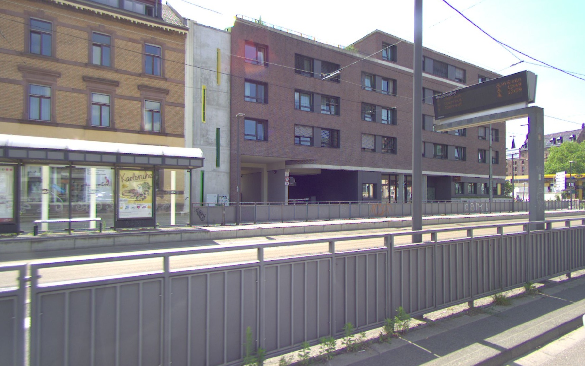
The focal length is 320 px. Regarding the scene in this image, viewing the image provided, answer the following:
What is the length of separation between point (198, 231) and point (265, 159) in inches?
770

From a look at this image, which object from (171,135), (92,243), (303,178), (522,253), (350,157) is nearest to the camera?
(522,253)

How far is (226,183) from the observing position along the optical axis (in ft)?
80.1

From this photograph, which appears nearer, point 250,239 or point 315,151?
point 250,239

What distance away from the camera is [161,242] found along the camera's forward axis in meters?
10.3

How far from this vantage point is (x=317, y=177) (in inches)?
1439

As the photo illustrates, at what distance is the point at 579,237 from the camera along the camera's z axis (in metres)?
5.78

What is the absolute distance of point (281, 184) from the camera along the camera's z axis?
29929mm

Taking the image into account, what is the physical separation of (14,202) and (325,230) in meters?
10.9

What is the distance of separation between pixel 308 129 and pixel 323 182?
346 inches

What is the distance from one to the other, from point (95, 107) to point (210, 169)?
8194 millimetres

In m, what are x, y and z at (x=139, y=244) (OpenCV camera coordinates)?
(-4.78, 1.84, 9.96)

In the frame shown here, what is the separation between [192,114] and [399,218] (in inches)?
618

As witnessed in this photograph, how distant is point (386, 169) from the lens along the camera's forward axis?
108ft

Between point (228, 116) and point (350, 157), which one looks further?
point (350, 157)

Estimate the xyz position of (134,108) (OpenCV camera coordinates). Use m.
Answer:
(-10.36, -4.69, 20.98)

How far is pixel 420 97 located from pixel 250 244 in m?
7.60

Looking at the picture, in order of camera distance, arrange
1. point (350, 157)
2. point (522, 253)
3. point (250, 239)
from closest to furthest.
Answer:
point (522, 253) → point (250, 239) → point (350, 157)

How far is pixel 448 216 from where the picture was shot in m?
18.7

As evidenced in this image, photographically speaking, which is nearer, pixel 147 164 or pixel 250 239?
pixel 250 239

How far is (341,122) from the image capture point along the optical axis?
98.6 ft

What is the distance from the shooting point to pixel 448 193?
3885cm

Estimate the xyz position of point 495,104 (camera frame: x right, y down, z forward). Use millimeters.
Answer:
(3479, -1294, 5606)
